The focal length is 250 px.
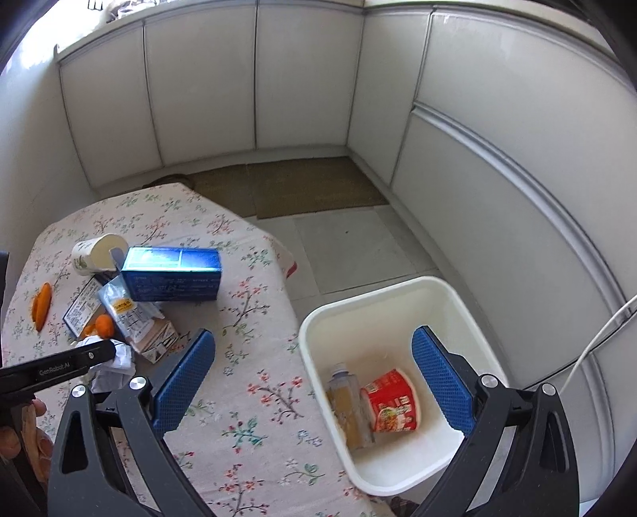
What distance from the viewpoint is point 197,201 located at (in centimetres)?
40.0

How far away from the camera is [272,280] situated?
300 millimetres

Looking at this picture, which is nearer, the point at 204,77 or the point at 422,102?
the point at 422,102

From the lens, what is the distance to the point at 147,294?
22.2 centimetres

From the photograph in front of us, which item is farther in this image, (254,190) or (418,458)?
(254,190)

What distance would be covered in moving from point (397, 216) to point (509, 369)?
62.1cm

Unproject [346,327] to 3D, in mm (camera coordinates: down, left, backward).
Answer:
(82, -42, -309)

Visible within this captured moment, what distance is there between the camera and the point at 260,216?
774 millimetres

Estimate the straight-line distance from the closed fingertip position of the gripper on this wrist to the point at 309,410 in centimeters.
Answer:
12.4

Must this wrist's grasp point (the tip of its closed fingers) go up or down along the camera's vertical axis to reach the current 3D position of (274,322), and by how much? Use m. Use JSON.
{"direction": "down", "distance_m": 0.028}

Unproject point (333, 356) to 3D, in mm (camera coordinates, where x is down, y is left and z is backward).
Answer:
(152, -31, -383)

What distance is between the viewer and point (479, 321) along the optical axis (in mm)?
500

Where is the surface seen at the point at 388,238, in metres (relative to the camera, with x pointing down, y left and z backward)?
(-0.080, -0.237, -0.753)

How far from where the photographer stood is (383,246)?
72.8 centimetres

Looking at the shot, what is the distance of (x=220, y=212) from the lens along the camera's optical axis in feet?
1.280

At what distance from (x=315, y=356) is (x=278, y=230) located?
47.1 centimetres

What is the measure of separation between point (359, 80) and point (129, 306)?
102.3 cm

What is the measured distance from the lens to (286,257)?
41.3 centimetres

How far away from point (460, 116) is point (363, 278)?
48.7cm

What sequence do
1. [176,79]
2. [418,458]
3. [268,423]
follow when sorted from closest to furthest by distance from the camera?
[268,423] → [418,458] → [176,79]

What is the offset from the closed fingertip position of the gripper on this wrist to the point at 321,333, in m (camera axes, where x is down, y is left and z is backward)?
(0.045, -0.008, -0.152)

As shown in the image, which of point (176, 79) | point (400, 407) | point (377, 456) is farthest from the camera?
point (176, 79)

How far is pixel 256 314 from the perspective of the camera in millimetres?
265

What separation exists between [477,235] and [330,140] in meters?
0.763

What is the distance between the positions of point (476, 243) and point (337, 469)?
0.526 meters

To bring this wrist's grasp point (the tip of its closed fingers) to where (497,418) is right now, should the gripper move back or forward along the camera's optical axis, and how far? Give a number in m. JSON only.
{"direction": "back", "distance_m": 0.085}

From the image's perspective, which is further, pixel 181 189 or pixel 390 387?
pixel 181 189
